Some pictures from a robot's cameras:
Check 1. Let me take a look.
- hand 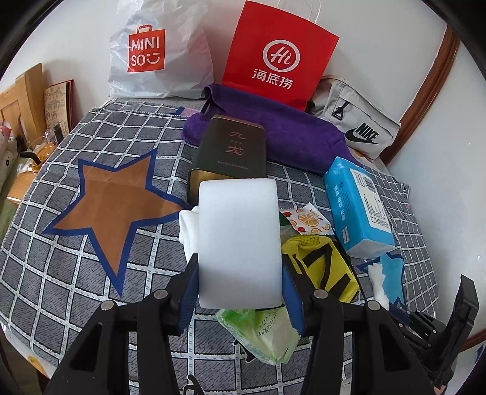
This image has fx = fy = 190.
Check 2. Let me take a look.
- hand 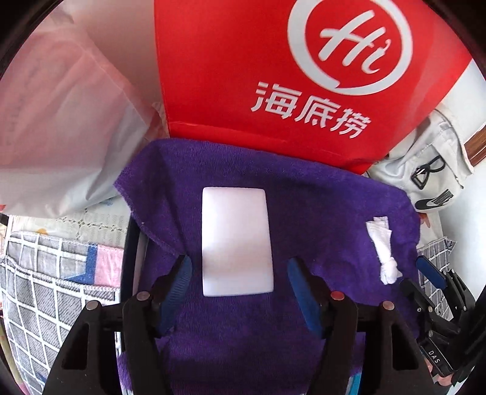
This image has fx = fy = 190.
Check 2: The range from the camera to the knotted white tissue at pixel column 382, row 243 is 180 mm.
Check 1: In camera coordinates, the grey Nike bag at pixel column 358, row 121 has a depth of 403 mm.
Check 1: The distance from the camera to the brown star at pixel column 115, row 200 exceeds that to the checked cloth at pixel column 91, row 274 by 51 mm.
